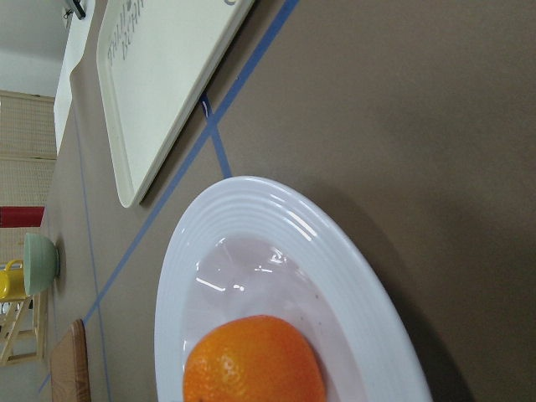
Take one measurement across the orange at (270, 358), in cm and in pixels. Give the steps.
True size ≈ 6.1 cm
Endpoints: (188, 358), (316, 358)
Size in pixels = 316 - 188 = 128 px
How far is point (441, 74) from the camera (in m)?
0.148
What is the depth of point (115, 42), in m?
0.500
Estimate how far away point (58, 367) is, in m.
0.749
